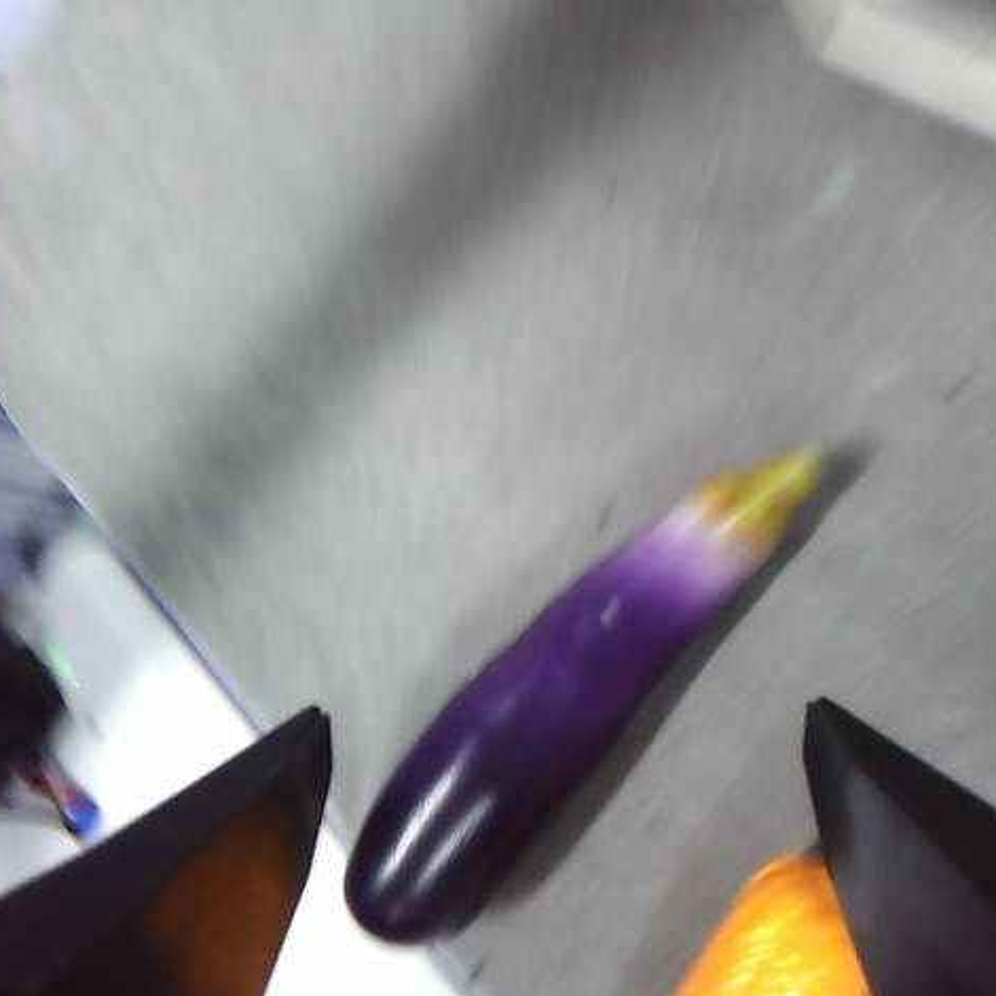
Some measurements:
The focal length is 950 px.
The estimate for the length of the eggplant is 18.6 centimetres.
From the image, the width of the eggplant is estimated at 4.3 centimetres.
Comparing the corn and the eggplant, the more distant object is the eggplant.
